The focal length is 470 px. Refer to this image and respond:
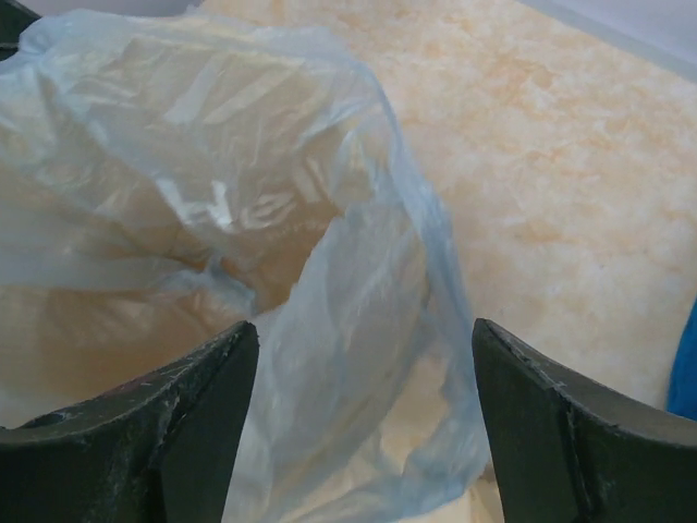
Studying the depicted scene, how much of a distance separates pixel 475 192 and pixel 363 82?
0.328m

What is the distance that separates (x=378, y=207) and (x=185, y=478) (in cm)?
12.4

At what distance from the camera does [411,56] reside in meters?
0.579

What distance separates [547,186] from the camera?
0.493 metres

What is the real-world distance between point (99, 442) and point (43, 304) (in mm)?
290

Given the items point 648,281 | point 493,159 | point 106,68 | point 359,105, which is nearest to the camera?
point 359,105

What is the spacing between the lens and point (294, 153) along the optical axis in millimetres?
245

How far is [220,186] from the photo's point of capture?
279 mm

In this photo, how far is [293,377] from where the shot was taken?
0.178 meters

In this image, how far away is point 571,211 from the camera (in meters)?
0.480

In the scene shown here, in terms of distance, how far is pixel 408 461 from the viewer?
0.204 m

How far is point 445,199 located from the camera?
511 mm

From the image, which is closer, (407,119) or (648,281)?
(648,281)

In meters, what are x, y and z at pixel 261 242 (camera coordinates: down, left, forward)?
(-0.013, 0.059, 0.327)

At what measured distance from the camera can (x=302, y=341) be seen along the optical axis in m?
0.181

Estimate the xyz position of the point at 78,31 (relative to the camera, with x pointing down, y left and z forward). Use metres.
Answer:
(-0.111, 0.130, 0.234)

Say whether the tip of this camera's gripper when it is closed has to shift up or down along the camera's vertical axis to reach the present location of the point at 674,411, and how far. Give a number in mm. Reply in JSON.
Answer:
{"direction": "down", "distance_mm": 111}

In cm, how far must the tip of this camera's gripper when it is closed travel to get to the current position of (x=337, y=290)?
3.8

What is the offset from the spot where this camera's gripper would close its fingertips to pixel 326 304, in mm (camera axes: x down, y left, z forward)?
(-5, 14, 35)

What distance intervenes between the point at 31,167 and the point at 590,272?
46.2cm

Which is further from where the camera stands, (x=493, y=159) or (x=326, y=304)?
(x=493, y=159)

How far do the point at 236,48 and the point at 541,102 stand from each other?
41.7cm

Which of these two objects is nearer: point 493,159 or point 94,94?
point 94,94

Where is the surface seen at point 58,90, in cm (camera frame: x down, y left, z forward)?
(-8.4, 14.2, 23.8)

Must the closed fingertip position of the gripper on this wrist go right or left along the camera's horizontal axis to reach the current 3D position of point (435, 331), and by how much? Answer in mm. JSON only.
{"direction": "right", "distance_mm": 31}

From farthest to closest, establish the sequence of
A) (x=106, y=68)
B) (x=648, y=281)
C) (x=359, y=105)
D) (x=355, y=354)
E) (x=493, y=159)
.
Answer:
(x=493, y=159), (x=648, y=281), (x=106, y=68), (x=359, y=105), (x=355, y=354)

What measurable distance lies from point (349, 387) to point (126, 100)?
184 millimetres
